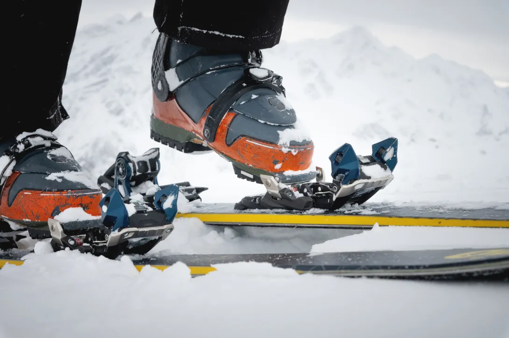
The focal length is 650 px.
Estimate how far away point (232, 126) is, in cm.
96.2
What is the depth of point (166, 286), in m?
0.655
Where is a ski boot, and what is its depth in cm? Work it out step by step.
Position in the image: (227, 111)
Endpoints: (153, 61), (315, 172)
Size in pixels = √((315 − 153)² + (172 − 61)²) = 196 px
Actual size ≈ 30.0 cm
Distance = focal length × actual size / size in pixels = 650 × 30.0 / 196 = 99.5 cm
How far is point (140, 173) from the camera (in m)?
1.112
